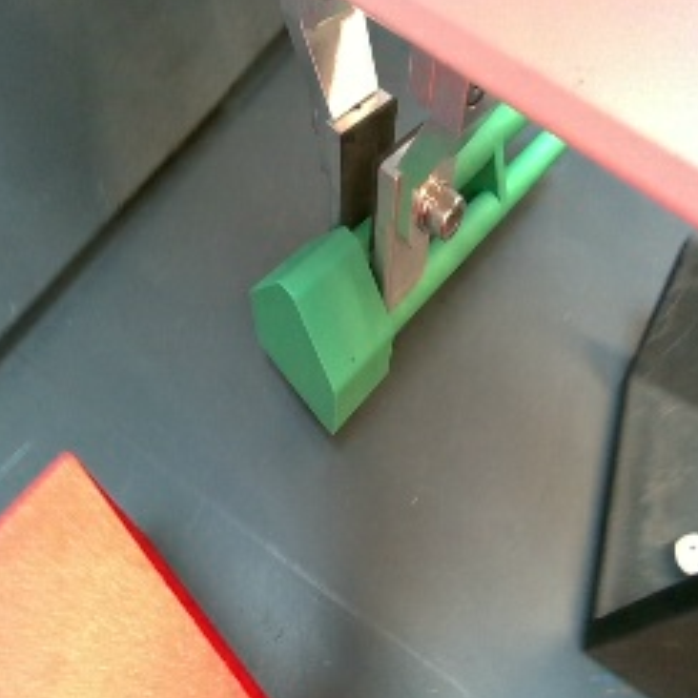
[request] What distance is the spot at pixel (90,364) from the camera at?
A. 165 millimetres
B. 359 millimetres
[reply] A
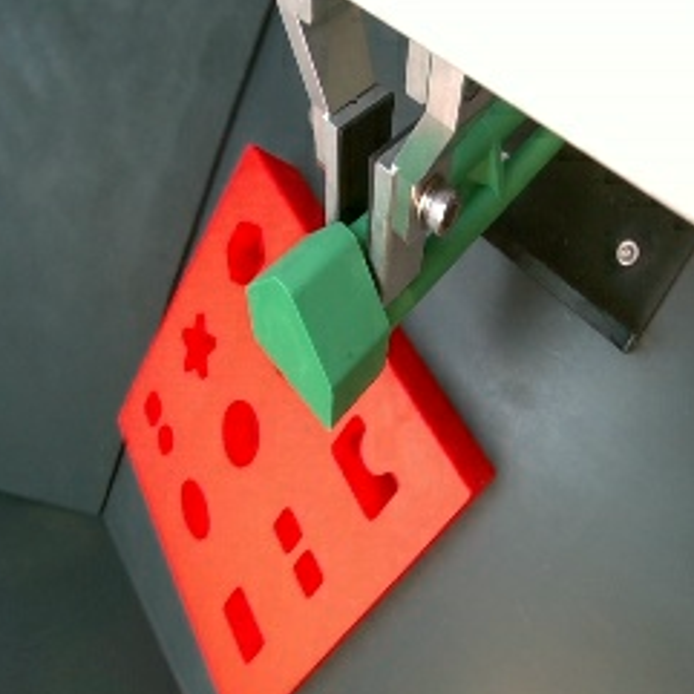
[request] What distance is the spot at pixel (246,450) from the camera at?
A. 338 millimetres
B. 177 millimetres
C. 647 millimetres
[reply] A
